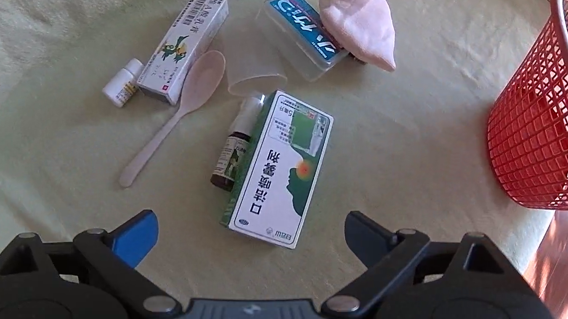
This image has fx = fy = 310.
**Tell me how far into the scene the small white bottle at (122, 82) sits, measured from the camera. No need to be exact.**
290 millimetres.

**Tell me how far into the scene the pink cloth sits, measured from the camera. No need to be exact.**
273 millimetres.

**Tell me how far into the scene the small brown spray bottle at (234, 149) sits, measured from the camera. No need to be exact.**
261 millimetres.

**Tell me how far into the scene the pink spoon sits, measured from the camera. No need to be exact.**
300 millimetres.

**Tell me how far into the scene the blue label sits, measured from the camera. No need to be exact.**
271 millimetres.

**Tell me how far into the scene the white carton sits, measured from the camera. No need to be exact.**
299 millimetres.

**What's the overall length of the green-and-white medicine box? No need to be exact.**
113 millimetres.

**distance from camera to the green-and-white medicine box? No need to be exact.**
237 millimetres.

